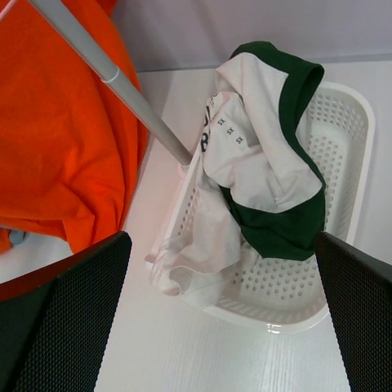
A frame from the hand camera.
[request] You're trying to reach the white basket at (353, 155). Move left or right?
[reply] right
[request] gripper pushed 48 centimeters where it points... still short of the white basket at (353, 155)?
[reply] No.
